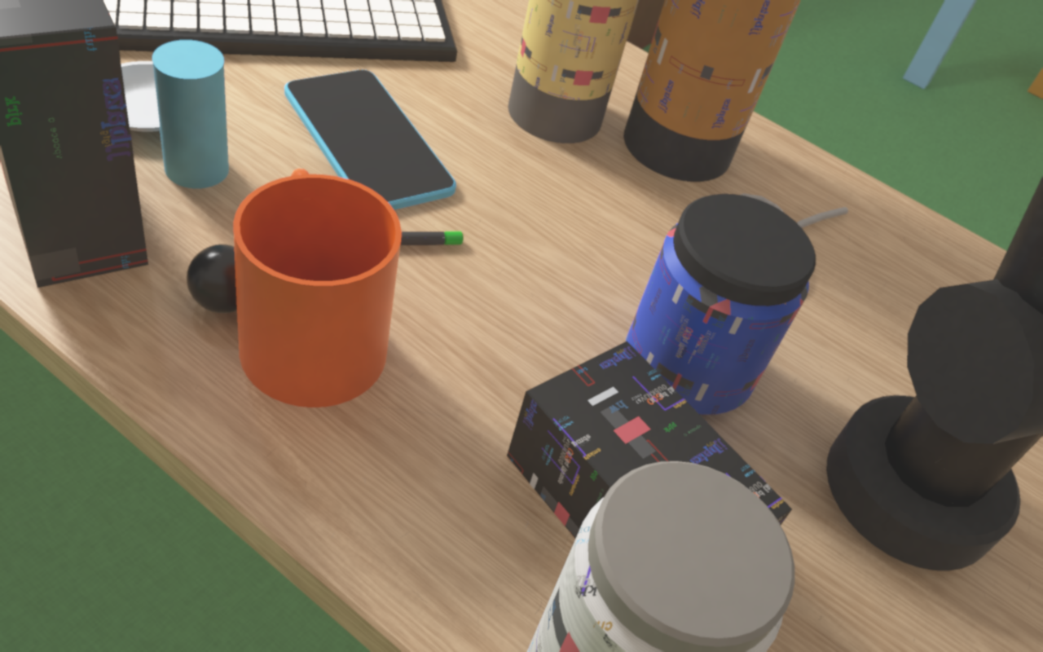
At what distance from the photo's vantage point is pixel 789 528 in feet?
1.76

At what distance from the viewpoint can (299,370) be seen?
0.51 m

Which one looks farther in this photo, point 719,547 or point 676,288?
point 676,288

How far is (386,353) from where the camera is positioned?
557mm

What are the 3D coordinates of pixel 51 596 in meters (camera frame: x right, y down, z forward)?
(-0.580, 0.335, 1.195)

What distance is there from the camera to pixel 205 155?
61.7 cm

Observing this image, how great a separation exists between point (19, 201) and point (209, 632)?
83.4 cm

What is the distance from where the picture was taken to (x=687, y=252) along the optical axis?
1.688 feet

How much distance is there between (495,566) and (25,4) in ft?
1.17

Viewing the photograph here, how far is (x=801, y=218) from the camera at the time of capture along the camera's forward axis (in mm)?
732

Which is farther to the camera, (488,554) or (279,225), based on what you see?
(279,225)

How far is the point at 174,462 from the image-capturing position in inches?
19.87

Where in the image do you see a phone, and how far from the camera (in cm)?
(369, 137), 68.9 cm

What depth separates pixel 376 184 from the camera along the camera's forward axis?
65.6cm

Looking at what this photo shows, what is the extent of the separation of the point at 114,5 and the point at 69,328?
12.22 inches

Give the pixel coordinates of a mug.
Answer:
[309, 319]

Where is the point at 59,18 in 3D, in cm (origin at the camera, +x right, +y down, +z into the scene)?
(-22.0, -14.6, 46.0)

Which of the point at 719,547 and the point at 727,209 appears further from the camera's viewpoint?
the point at 727,209

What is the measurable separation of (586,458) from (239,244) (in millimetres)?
198
